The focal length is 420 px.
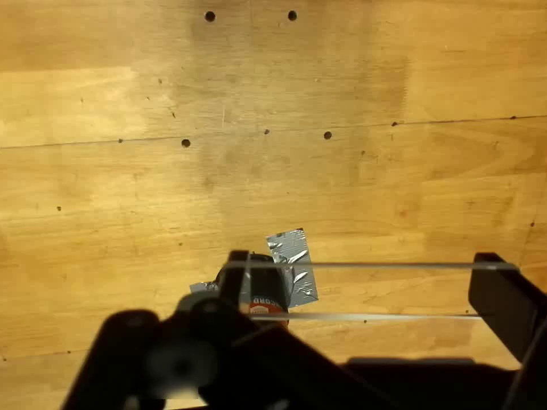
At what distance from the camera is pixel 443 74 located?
1.484ft

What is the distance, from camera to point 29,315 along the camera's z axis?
1.825 feet

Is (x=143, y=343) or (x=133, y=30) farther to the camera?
(x=133, y=30)

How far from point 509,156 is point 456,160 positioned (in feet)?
0.225

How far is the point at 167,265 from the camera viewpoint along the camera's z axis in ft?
1.769

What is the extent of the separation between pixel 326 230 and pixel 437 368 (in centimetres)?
44.4

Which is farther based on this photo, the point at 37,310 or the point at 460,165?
the point at 37,310

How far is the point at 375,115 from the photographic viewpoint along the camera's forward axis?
468 millimetres

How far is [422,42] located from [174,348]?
425 mm

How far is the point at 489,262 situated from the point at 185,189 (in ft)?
1.280

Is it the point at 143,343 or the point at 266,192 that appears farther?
the point at 266,192

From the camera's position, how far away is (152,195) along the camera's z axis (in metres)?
0.490

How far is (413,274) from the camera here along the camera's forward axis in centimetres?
58.6

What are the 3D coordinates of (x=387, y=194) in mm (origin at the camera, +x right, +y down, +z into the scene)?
(142, -13, 519)

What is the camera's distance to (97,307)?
56.1 cm

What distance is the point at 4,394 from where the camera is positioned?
0.620 metres

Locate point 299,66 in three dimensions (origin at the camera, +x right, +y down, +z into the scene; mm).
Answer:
(27, -144, 435)

